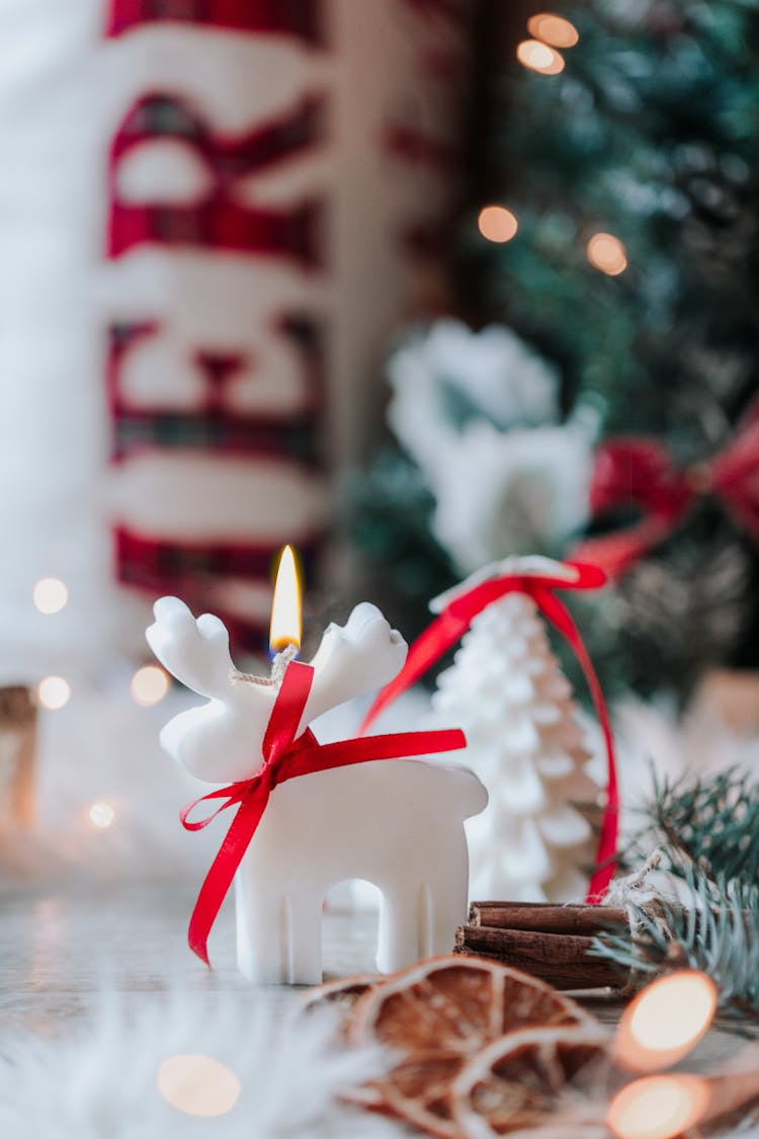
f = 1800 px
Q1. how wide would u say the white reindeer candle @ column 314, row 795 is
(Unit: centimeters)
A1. The white reindeer candle @ column 314, row 795: about 7.2 cm.

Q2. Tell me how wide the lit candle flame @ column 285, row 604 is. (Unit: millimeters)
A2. Around 7 mm, I'd say.

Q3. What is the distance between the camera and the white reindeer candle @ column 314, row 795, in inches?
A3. 16.5 in or so.

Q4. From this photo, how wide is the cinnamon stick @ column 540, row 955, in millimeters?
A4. Approximately 10 mm.

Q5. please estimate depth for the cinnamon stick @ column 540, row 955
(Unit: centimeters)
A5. It's 40.6 cm away.

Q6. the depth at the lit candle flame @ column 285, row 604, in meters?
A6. The camera is 0.433 m from the lit candle flame @ column 285, row 604.

